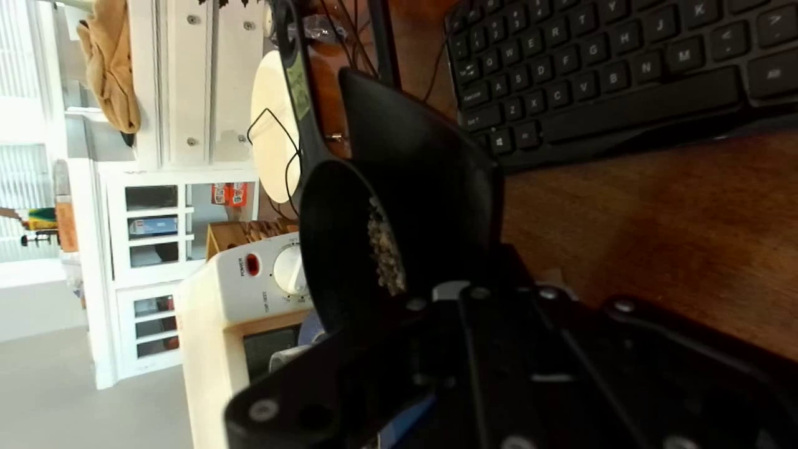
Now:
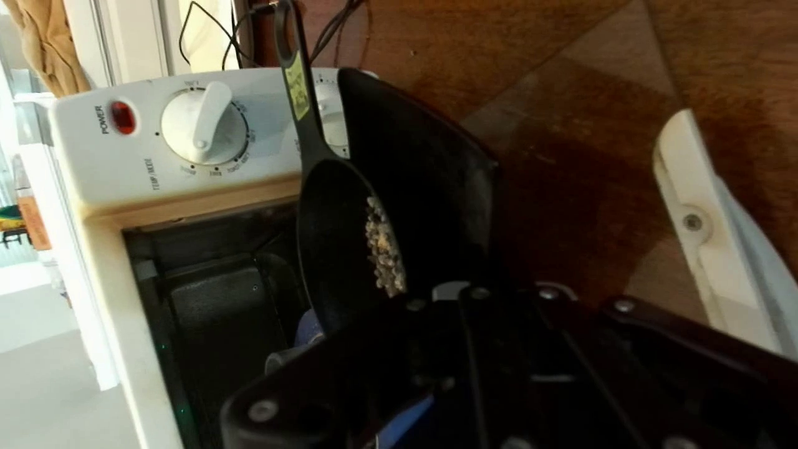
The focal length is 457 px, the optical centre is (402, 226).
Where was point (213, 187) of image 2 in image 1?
[298, 309]
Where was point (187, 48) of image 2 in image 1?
[253, 134]
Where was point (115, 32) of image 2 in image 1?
[170, 68]
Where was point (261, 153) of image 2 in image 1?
hidden
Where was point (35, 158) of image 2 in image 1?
[80, 172]
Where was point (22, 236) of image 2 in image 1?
[53, 236]
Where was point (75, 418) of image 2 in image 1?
[69, 413]
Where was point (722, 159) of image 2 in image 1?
hidden
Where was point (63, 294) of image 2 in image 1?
[76, 292]
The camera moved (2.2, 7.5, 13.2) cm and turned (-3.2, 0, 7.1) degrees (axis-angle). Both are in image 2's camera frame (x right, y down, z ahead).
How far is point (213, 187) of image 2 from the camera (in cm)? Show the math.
Same point in image 1: (298, 309)
Lens distortion: small
With the camera's turn undone = (298, 309) rotated by (3.2, 0, -7.1) degrees = (308, 295)
Shift in y = 295 - 187 = 108 px
Pixels from centre = 295 - 226 = 69 px
Depth = (focal length * move down - pixels from centre * move ahead) / shift = (457 * 7.5 - 69 * 13.2) / 108 = (3427.5 - 910.8) / 108 = 2516.7 / 108 = 23.3 cm
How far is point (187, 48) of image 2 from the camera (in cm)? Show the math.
Same point in image 1: (253, 134)
Lens distortion: small
With the camera's turn undone = (253, 134) rotated by (3.2, 0, -7.1) degrees = (239, 127)
Shift in y = 127 - 48 = 79 px
Pixels from centre = 127 - 226 = -99 px
Depth = (focal length * move down - pixels from centre * move ahead) / shift = (457 * 7.5 - (-99) * 13.2) / 79 = (3427.5 - (-1306.8)) / 79 = 4734.3 / 79 = 59.9 cm
